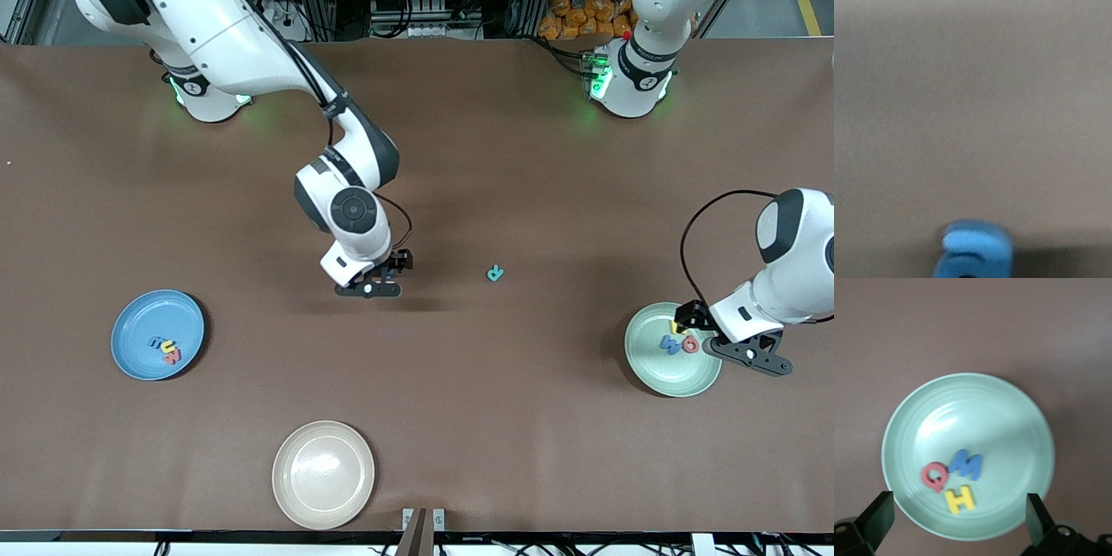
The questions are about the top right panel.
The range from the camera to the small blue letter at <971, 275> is 18.7 centimetres.
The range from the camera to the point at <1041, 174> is 17.8 centimetres.
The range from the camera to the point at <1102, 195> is 17.8 centimetres.
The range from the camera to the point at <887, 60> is 17.3 centimetres.
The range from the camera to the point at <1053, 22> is 16.4 centimetres.
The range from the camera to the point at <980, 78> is 17.1 centimetres.
